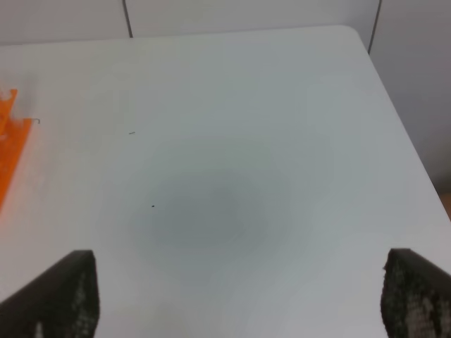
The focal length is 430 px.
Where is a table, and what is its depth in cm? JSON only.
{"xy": [349, 36], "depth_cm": 68.4}
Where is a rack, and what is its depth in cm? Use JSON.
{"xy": [10, 155], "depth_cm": 49.8}
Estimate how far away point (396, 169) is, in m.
0.487
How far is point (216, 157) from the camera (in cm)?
50.7
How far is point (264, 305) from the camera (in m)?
0.379
